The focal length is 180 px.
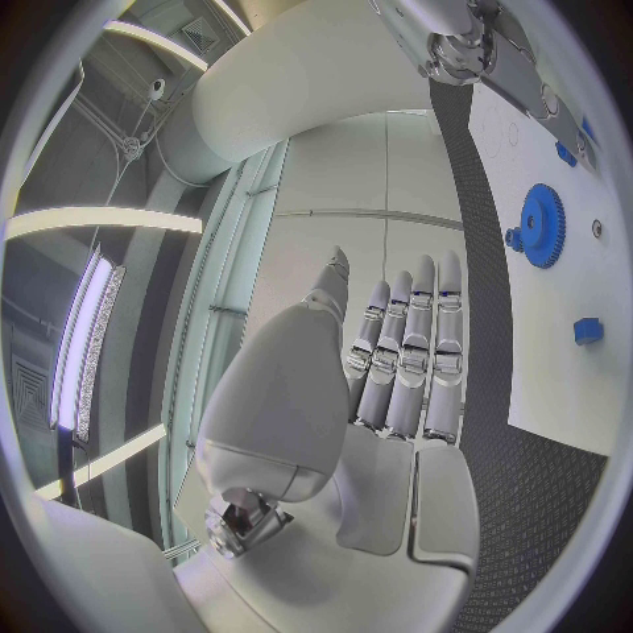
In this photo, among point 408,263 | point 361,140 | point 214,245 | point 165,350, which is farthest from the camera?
point 214,245

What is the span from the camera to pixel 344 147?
1129mm

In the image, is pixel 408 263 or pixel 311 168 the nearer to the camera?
pixel 408 263

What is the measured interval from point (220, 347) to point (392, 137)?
234.5 cm

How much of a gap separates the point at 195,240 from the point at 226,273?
53.0cm

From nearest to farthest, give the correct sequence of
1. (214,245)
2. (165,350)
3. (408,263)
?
(408,263) → (165,350) → (214,245)

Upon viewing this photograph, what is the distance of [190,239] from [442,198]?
2.246m

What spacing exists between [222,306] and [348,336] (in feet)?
5.667

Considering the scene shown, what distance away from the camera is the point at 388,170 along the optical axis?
3.229 feet

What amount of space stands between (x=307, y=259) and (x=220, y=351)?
4.786 feet

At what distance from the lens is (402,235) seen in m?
0.910

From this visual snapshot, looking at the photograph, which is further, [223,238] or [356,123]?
[223,238]

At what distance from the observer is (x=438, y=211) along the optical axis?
0.847 m

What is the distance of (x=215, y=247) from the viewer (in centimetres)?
184.0

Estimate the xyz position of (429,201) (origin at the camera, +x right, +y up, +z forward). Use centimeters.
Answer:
(66.4, 57.5, 87.2)

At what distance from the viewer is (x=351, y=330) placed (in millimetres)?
875

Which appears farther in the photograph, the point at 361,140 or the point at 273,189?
the point at 273,189

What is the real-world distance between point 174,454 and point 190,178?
2.443 m

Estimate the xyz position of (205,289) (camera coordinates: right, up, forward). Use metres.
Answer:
(-1.321, 0.276, 1.797)

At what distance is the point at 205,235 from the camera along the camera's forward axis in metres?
1.572

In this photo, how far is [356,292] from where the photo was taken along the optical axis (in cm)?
96.2

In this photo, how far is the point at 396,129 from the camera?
1.003 meters

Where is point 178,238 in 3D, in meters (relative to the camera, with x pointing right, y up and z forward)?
(-1.509, 0.697, 1.483)
